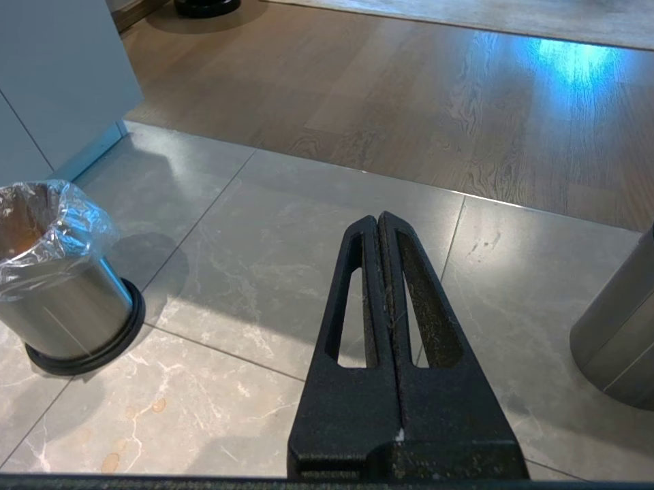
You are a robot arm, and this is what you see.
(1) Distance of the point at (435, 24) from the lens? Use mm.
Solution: The camera is separated from the point at (435, 24) by 1773 millimeters.
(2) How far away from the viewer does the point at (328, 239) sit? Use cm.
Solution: In camera coordinates, the point at (328, 239) has a depth of 102.5 centimeters.
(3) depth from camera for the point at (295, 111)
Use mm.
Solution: Relative to the camera, the point at (295, 111) sits at a depth of 1389 millimeters.
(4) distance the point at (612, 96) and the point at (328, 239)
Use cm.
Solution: The estimated distance from the point at (328, 239) to the point at (612, 96) is 110.8 centimeters.
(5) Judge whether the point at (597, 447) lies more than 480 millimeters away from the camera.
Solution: yes
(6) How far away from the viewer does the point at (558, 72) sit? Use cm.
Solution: In camera coordinates, the point at (558, 72) has a depth of 149.2 centimeters.
